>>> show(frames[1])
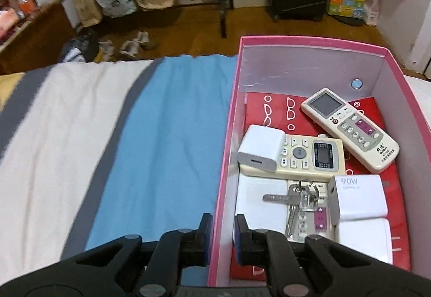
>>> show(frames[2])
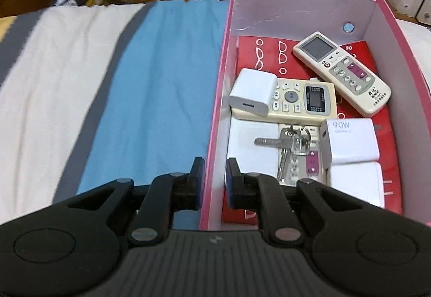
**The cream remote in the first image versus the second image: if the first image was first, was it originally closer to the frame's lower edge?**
Yes

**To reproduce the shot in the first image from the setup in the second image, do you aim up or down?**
Up

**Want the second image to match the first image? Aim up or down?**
Up

